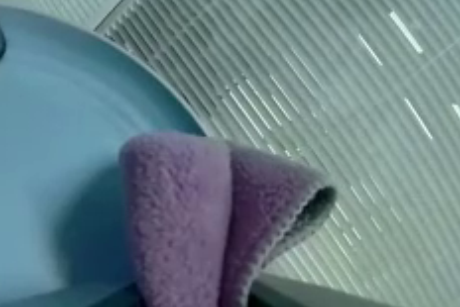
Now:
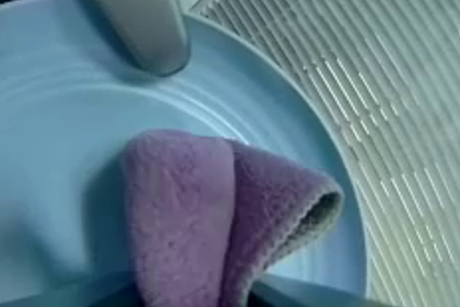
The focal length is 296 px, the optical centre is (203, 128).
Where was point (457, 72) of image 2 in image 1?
[351, 63]
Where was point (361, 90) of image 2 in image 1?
[264, 91]
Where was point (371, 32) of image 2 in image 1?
[267, 35]
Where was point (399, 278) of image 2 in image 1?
[330, 267]
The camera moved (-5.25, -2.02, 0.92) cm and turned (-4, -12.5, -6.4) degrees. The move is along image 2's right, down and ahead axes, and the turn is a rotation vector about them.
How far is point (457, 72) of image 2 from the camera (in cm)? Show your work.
In image 1: (351, 63)
Lens distortion: too large to triangulate
Estimated depth ≈ 45.3 cm
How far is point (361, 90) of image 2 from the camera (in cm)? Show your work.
In image 1: (264, 91)
Lens distortion: too large to triangulate
Estimated depth ≈ 56.3 cm
